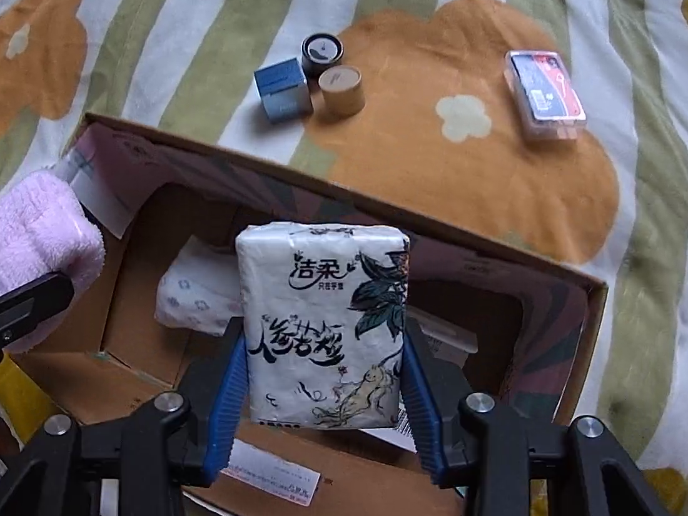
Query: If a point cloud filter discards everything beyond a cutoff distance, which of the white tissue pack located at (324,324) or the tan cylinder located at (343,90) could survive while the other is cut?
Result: the white tissue pack
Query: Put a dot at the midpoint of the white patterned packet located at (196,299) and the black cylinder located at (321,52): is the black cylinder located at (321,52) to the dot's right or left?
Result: right
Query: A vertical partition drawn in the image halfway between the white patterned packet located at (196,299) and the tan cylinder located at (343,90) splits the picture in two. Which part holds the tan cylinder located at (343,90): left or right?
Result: right
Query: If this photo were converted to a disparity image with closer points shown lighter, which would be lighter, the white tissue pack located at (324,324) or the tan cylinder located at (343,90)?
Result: the white tissue pack
